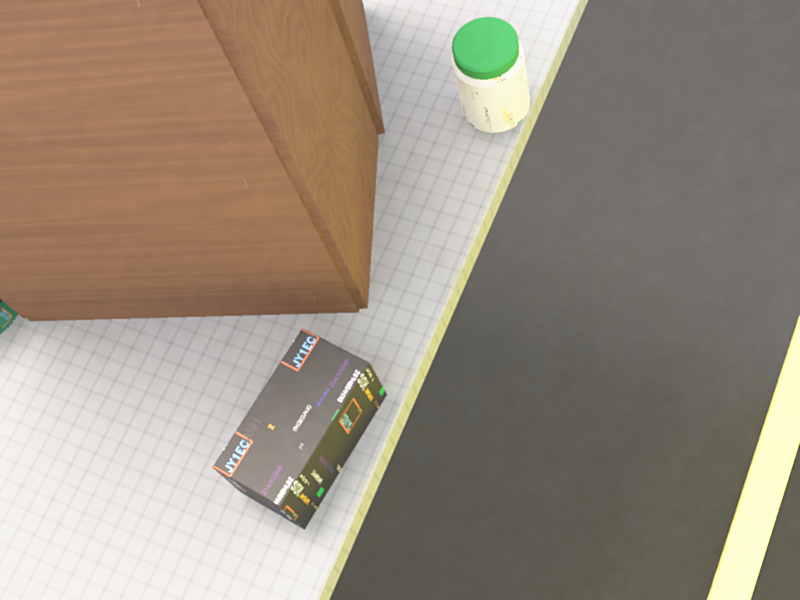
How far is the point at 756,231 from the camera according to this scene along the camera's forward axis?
6.447ft

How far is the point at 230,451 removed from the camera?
2.894 feet

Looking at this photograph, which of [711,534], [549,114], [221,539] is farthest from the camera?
[549,114]

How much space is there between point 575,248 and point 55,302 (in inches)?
46.17

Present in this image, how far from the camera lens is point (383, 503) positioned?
1.887m

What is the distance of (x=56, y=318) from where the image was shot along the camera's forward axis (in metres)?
1.037

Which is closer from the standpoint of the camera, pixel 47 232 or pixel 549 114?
pixel 47 232

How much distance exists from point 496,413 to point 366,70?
1.006m

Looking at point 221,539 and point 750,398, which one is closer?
point 221,539

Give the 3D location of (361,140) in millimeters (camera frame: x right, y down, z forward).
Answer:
(-32, -134, 987)

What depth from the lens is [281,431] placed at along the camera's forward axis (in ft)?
2.892

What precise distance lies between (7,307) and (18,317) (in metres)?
0.023

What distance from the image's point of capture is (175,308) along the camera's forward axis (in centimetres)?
100.4

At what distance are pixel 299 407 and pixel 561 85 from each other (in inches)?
55.10

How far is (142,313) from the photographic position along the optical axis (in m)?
1.018

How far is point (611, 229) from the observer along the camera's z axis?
2.014 meters

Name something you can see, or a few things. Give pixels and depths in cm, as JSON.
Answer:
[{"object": "jar", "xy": [490, 74], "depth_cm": 96.0}]

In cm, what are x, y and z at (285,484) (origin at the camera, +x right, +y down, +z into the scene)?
(-8.4, 13.6, 86.4)
